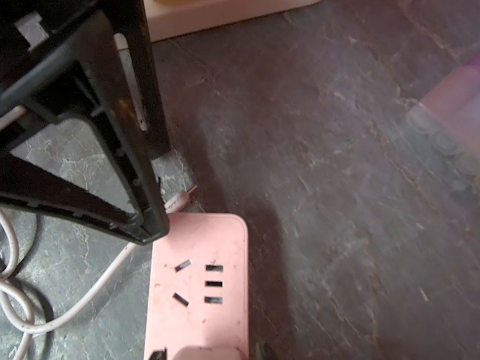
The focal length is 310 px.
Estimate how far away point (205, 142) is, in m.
0.185
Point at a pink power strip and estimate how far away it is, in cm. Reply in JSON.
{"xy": [196, 306], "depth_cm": 13.2}
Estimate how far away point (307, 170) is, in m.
0.174
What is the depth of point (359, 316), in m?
0.152
